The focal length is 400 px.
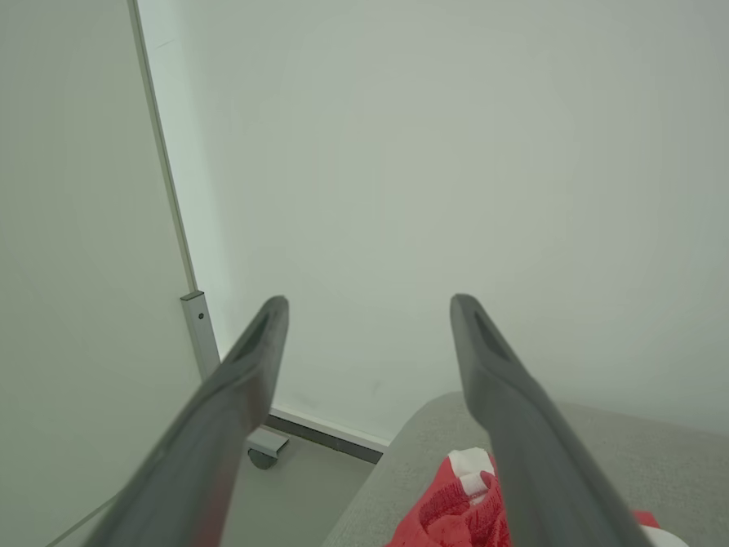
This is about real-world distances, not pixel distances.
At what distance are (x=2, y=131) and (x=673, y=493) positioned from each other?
87.8 centimetres

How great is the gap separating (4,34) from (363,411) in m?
0.795

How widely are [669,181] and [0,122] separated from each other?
860mm

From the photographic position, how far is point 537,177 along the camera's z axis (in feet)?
1.723

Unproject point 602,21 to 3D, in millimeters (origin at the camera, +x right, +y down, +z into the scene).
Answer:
(273, -290, 459)

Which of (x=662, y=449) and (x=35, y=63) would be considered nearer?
(x=662, y=449)

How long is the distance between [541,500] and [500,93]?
558 millimetres

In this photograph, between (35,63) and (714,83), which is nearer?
(714,83)

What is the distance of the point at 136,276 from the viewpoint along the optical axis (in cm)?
71.8

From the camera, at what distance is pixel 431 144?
1.915ft

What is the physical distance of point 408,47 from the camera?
57.0cm

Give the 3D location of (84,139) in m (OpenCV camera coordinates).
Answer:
(-0.442, -0.213, 0.625)

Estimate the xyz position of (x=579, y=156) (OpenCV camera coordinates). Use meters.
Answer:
(0.268, -0.146, 0.498)

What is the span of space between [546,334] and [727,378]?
215 millimetres

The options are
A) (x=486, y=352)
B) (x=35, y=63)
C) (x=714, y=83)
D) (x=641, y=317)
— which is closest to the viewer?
(x=486, y=352)

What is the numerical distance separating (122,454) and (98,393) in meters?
0.138

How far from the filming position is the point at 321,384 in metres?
0.788

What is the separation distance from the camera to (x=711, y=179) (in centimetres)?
43.7

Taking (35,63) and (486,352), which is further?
(35,63)

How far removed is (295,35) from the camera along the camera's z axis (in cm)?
65.0

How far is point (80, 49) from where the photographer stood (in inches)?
23.93

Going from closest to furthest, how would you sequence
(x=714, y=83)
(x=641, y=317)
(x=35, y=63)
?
(x=714, y=83), (x=641, y=317), (x=35, y=63)

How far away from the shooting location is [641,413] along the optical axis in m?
0.518
